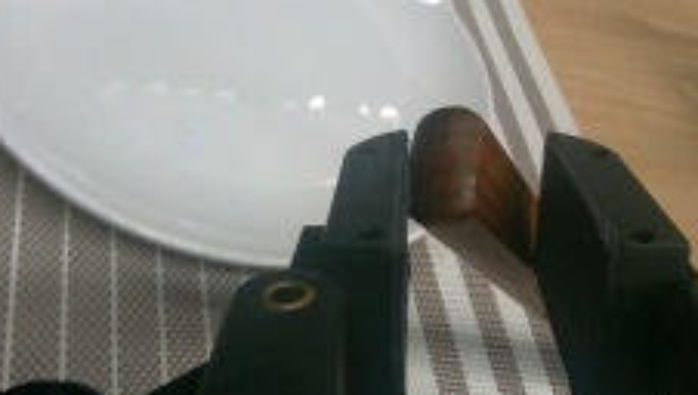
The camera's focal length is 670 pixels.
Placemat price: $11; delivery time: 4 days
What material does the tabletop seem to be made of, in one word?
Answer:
Wood
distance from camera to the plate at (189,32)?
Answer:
From the viewpoint of this photo, the plate at (189,32) is 0.264 m away.
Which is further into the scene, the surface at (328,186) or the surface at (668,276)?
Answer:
When the surface at (328,186) and the surface at (668,276) are compared by camera distance, the farther is the surface at (328,186).
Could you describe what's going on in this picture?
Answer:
A dark two-fingered gripper is positioned over a table, with a brown wooden piece that has a rounded end between its fingers. Beside it is a shiny white plate resting on a striped, woven placemat. A strip of light wooden tabletop shows in the upper right corner.
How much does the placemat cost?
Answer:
The placemat costs $11.
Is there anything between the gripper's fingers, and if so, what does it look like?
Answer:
Yes, there is a brown wooden piece with a rounded end between the fingers.
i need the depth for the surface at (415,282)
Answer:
The depth of the surface at (415,282) is 0.239 m.
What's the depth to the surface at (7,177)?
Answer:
The range from the camera to the surface at (7,177) is 0.210 m.
